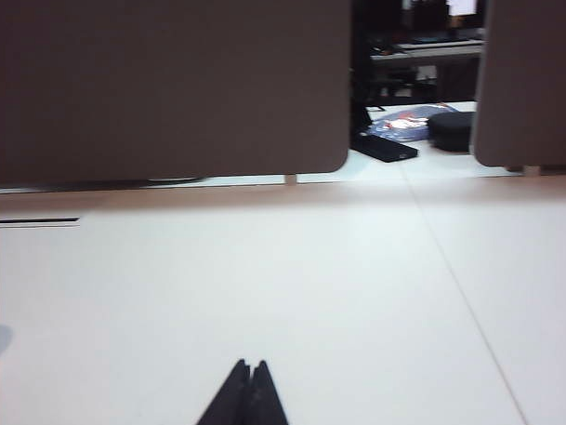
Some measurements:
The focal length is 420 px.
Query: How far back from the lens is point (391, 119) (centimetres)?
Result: 102.9
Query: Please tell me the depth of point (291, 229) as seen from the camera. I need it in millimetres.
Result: 582
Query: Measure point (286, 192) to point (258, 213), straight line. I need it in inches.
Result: 3.7
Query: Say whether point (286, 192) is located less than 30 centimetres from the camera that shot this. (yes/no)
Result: no
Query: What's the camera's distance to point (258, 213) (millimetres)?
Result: 639
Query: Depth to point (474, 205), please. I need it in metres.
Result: 0.607
